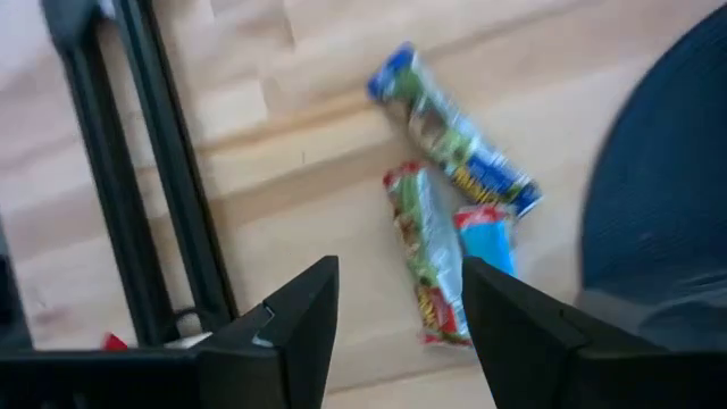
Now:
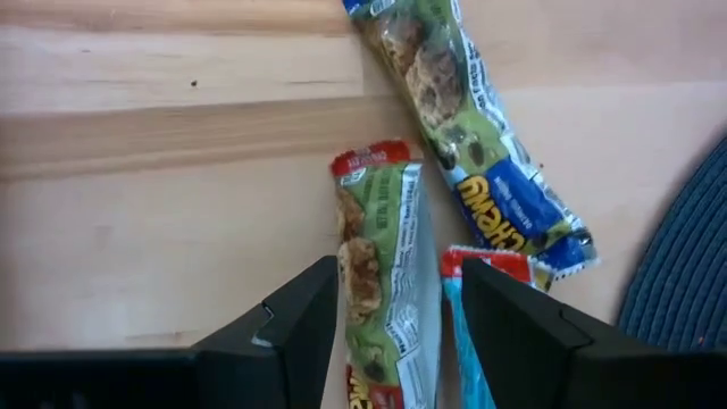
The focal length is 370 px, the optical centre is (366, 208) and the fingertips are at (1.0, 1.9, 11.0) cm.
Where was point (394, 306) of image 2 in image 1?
[429, 249]
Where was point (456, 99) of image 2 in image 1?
[440, 129]
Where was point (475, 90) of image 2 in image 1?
[450, 120]
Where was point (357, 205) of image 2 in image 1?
[396, 199]
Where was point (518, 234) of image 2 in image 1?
[492, 196]
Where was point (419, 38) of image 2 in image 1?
[411, 104]
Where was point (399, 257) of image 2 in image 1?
[426, 219]
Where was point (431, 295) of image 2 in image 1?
[452, 240]
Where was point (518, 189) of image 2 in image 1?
[487, 167]
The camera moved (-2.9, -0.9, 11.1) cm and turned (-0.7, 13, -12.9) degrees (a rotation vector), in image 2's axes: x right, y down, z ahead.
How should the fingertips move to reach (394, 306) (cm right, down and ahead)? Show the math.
Match in image 1: (429, 249)
Lens distortion: small
Without the rotation = (429, 249) rotated by (0.7, -13, 12.9) degrees = (335, 248)
Parallax in x = 335 − 394 = -59 px
Pixels from centre = 335 − 366 = -31 px
Depth = (focal length × move right − pixels from centre × move ahead) / parallax = (370 × (-2.9) − (-31) × 11.1) / (-59) = (-1073 − (-344.1)) / (-59) = -728.9 / (-59) = 12.4 cm
Right of the camera = (x − centre x) × depth / focal length = (394 − 366) × 12.4 / 370 = 0.9 cm
Down from the camera = (y − centre y) × depth / focal length = (306 − 208) × 12.4 / 370 = 3.3 cm
Offset = (right, down, depth) − fingertips = (0.9, 3.3, 12.4) − (1.0, 1.9, 11.0) = (-0.1, 1.4, 1.4) cm
Between the fingers? maybe
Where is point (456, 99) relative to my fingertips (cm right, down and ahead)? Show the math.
Match in image 1: (440, 129)
Lens distortion: small
Without the rotation = (440, 129) rotated by (0.7, -13, 12.9) degrees = (372, 135)
Parallax in x = 372 − 456 = -84 px
Pixels from centre = 372 − 366 = 6 px
Depth = (focal length × move right − pixels from centre × move ahead) / parallax = (370 × (-2.9) − 6 × 11.1) / (-84) = (-1073 − 66.6) / (-84) = -1139.6 / (-84) = 13.6 cm
Right of the camera = (x − centre x) × depth / focal length = (456 − 366) × 13.6 / 370 = 3.3 cm
Down from the camera = (y − centre y) × depth / focal length = (99 − 208) × 13.6 / 370 = -4.0 cm
Offset = (right, down, depth) − fingertips = (3.3, -4.0, 13.6) − (1.0, 1.9, 11.0) = (2.3, -5.9, 2.6) cm
Between the fingers? no
